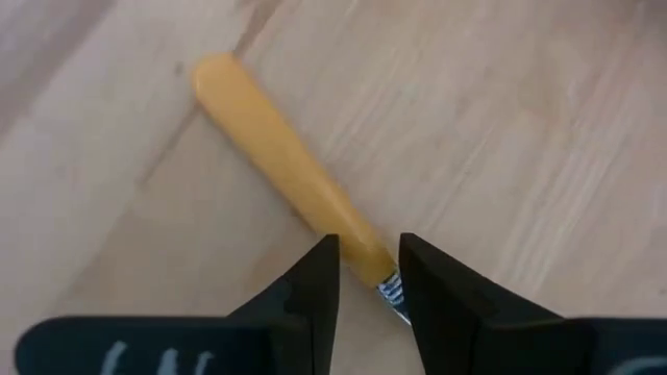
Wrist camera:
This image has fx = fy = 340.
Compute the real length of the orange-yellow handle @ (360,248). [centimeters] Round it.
approximately 9 centimeters
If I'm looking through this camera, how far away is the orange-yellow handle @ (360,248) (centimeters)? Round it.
approximately 10 centimeters
